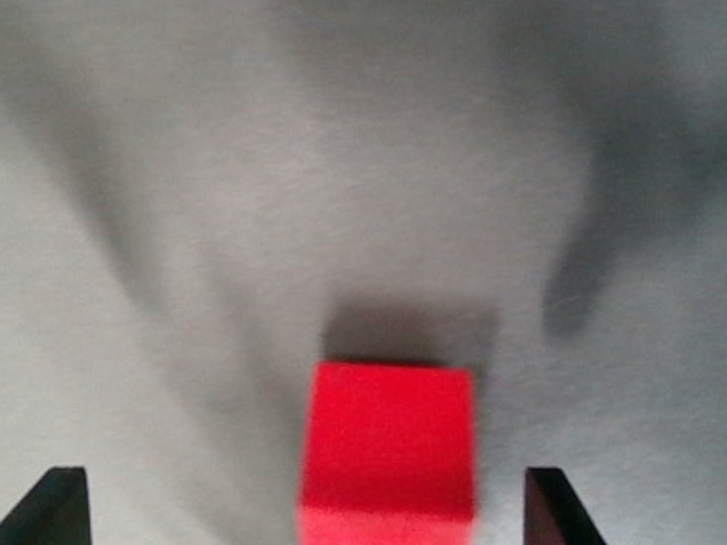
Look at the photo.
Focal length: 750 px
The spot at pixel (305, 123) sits 0.131 m from the camera.
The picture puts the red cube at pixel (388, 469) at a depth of 0.149 m.
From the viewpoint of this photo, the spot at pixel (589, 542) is 0.122 m away.
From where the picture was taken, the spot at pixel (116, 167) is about 0.139 m away.
